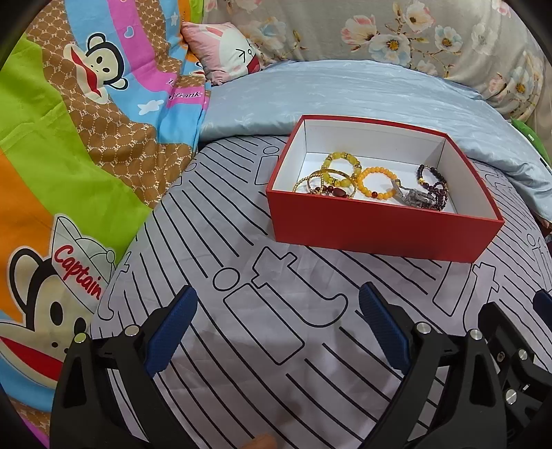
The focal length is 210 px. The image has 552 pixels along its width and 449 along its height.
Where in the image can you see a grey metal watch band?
(416, 197)

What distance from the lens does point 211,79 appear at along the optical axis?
678mm

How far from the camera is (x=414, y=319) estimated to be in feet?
0.453

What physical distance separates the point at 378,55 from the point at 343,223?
3.609ft

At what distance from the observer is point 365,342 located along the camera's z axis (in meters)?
0.137

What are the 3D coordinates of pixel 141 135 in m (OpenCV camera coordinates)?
(-0.253, -0.167, 0.314)

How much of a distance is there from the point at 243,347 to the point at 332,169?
22.6cm

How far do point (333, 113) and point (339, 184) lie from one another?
184 millimetres

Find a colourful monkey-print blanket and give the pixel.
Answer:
(69, 137)

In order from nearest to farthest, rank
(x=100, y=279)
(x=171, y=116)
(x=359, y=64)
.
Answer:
(x=100, y=279) → (x=171, y=116) → (x=359, y=64)

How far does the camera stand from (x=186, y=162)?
0.366 m

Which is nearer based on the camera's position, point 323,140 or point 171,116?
point 323,140

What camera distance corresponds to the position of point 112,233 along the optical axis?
0.221 metres

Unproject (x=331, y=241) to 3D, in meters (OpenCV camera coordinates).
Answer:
(0.051, 0.015, 0.190)

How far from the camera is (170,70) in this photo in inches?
17.92

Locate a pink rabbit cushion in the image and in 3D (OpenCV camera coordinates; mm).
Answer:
[224,58], at (-207, -669, 647)

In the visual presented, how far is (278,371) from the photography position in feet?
0.432

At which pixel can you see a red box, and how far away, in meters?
(379, 227), 0.159 meters

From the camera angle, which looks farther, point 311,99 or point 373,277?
point 311,99

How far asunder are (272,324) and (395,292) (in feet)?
0.361

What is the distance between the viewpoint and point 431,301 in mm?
144
